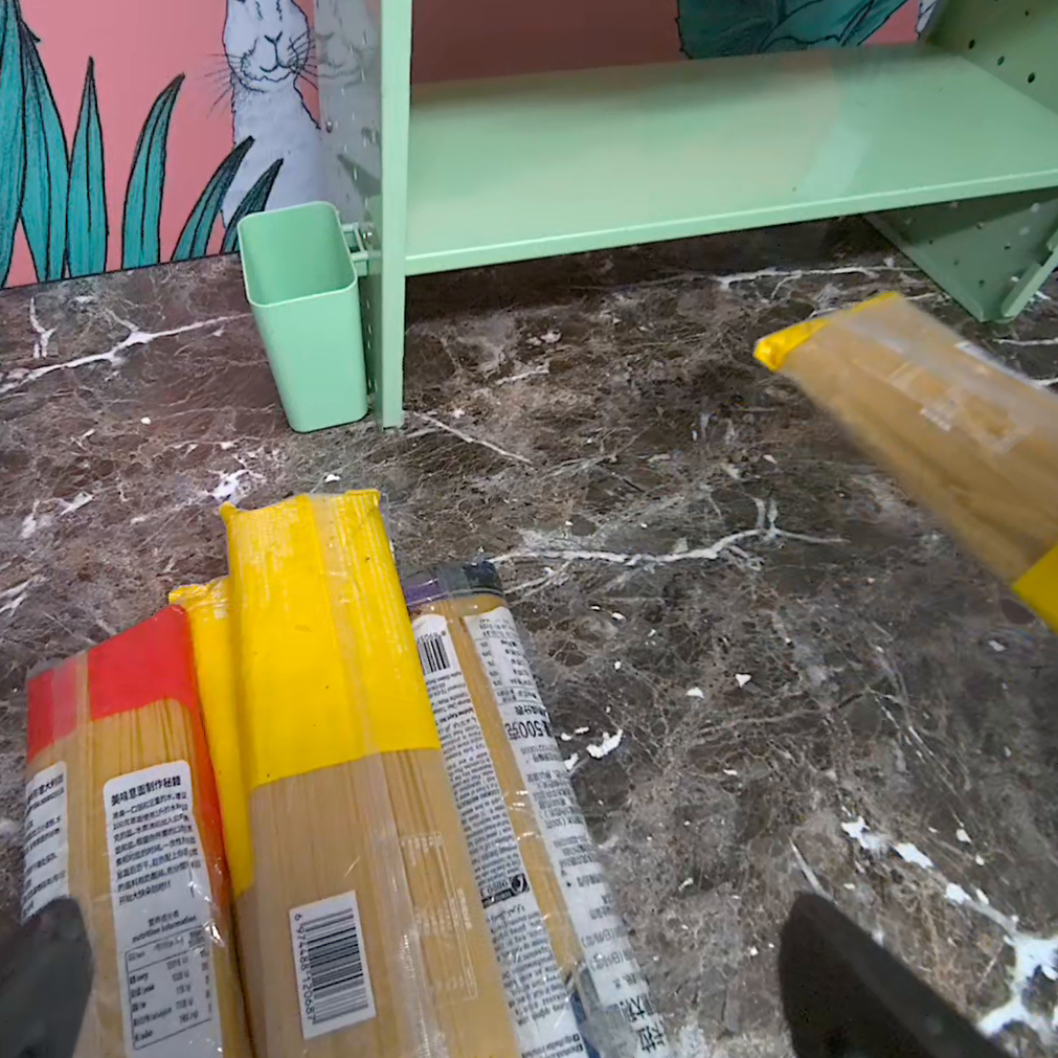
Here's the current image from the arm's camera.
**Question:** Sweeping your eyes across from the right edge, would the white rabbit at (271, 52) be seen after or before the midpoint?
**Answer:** After.

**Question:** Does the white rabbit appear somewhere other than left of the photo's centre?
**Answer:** No.

